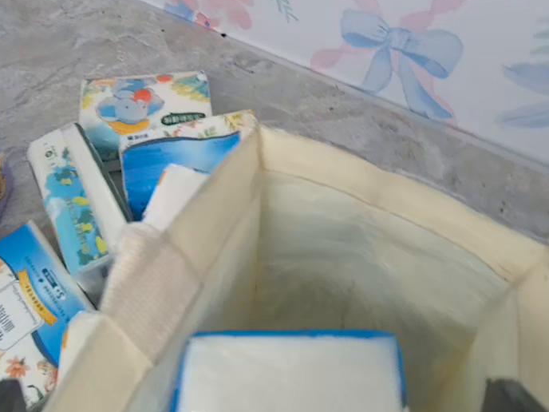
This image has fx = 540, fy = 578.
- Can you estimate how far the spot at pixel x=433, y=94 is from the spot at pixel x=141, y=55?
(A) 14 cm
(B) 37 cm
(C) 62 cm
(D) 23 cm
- (B) 37 cm
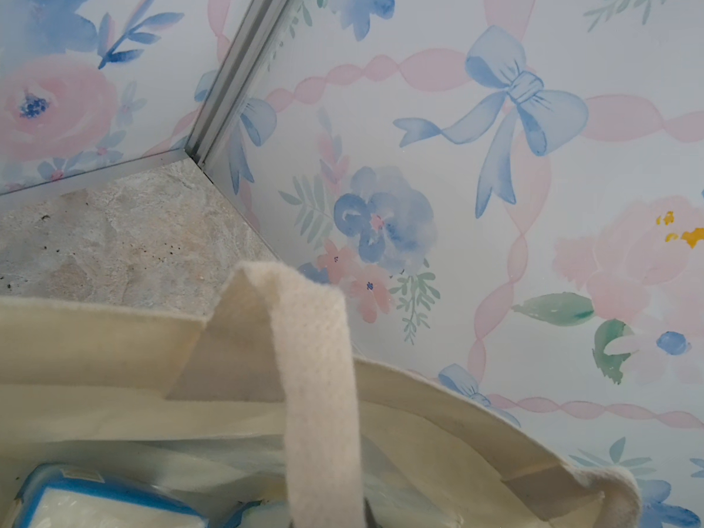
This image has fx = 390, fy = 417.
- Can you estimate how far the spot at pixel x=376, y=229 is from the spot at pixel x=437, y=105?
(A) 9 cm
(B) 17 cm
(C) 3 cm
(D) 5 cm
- (B) 17 cm
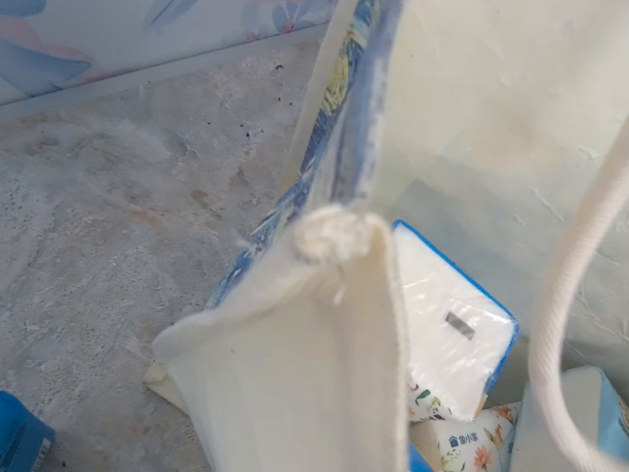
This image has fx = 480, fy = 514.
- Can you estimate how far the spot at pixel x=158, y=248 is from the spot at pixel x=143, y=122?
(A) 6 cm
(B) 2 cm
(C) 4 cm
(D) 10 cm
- (D) 10 cm
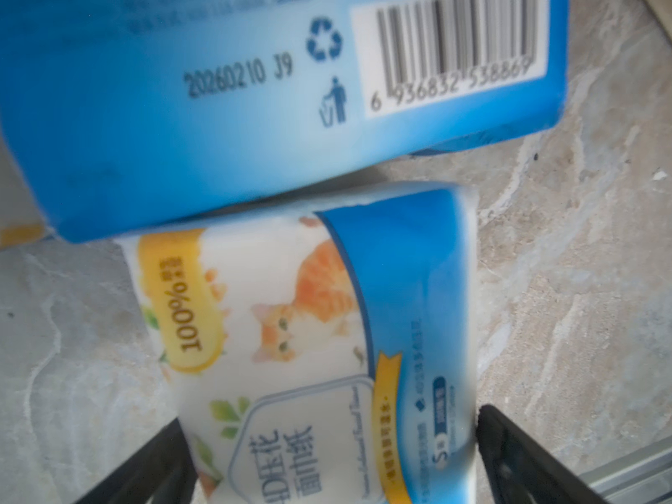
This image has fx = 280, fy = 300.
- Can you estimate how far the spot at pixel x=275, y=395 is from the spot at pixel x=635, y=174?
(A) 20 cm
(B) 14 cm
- (A) 20 cm
